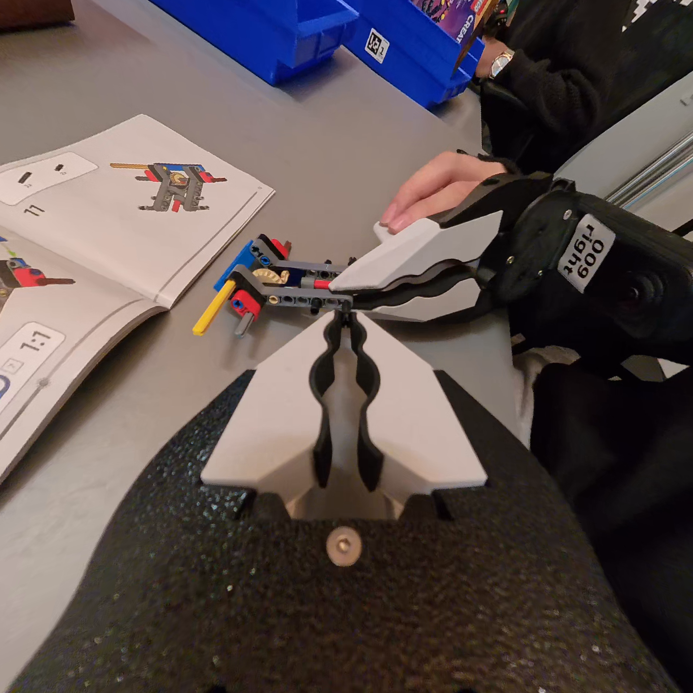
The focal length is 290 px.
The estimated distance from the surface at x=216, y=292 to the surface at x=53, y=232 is 3 in.
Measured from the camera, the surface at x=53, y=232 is 6 in away.
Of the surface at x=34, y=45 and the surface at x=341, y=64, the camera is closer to the surface at x=34, y=45.
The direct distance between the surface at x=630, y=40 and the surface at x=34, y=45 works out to 60 in.
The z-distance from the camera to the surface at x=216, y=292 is 7 in.
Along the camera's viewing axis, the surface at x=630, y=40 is 36 in out.
